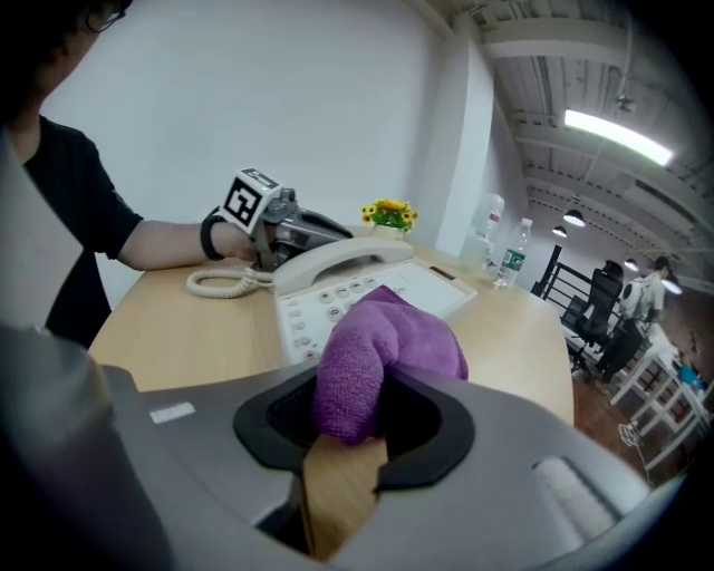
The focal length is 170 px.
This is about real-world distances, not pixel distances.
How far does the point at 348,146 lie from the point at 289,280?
3.007 ft

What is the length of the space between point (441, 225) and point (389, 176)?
1.568ft

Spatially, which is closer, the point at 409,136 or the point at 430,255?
the point at 430,255

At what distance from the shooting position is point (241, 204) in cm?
18.6

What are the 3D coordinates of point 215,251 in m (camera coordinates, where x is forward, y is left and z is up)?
(0.233, 0.240, 0.051)

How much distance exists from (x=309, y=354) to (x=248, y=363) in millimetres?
58

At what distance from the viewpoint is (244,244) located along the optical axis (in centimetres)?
23.5

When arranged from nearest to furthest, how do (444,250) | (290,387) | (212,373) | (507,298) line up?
(290,387) < (212,373) < (507,298) < (444,250)

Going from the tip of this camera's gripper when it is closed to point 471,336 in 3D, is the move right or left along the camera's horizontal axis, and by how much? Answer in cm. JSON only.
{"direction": "right", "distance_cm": 17.6}

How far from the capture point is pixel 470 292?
17.3 cm

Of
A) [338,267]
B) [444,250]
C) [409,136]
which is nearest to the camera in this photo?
[338,267]

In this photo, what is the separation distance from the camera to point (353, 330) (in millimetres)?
89

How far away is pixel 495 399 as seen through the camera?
1.84 inches

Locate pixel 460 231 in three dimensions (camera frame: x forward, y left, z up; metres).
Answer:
(1.234, -0.843, 0.413)

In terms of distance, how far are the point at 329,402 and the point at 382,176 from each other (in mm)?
1127

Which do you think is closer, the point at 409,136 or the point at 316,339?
the point at 316,339

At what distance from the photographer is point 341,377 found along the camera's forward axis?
0.240ft

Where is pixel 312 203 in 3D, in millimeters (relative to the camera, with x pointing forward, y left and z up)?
(807, 232, 402)

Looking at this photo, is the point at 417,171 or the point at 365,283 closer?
the point at 365,283

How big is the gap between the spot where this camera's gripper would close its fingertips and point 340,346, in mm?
31

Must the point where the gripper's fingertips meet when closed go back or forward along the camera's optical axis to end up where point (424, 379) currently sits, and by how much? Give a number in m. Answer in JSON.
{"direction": "back", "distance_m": 0.036}

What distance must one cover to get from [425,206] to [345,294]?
1.204m

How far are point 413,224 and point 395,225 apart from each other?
9.8 cm

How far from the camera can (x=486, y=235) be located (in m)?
1.440

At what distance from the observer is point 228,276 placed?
23.1cm

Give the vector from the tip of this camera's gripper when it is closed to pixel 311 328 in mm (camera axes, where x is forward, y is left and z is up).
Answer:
(39, 35, 11)

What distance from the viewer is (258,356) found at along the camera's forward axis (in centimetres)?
13.2
